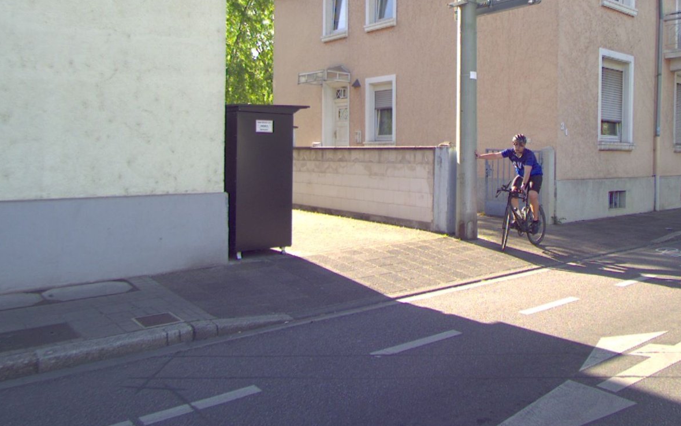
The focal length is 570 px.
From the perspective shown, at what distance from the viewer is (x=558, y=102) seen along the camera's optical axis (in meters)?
11.8

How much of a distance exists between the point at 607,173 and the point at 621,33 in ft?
10.7

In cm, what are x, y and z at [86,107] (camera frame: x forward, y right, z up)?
(626, -274, 111)

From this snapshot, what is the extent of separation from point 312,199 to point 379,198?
91.5 inches

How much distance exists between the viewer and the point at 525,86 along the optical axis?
1237 centimetres

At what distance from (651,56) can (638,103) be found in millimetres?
1354

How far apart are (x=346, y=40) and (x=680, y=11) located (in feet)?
31.2

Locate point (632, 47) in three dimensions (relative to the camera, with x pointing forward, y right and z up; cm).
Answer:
(1346, 719, 388)

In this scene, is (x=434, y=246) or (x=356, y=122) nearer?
(x=434, y=246)

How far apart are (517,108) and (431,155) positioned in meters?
3.64

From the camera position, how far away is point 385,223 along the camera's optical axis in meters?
10.6

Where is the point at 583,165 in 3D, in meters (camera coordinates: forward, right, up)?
(12.44, 5.38, 1.00)

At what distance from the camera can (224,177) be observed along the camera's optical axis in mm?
7627

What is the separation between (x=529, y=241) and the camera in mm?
9536

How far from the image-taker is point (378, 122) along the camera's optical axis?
55.0ft

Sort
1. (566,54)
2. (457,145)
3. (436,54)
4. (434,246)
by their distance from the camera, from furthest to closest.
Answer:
(436,54) > (566,54) > (457,145) > (434,246)

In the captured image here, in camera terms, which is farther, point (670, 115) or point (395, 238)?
point (670, 115)

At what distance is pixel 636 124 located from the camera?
45.4 feet

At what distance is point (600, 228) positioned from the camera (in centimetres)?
1140

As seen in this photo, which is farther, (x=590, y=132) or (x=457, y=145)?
(x=590, y=132)

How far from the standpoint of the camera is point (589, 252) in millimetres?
9032

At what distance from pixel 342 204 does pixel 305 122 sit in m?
7.77

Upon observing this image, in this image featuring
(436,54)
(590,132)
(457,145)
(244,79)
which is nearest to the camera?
(457,145)
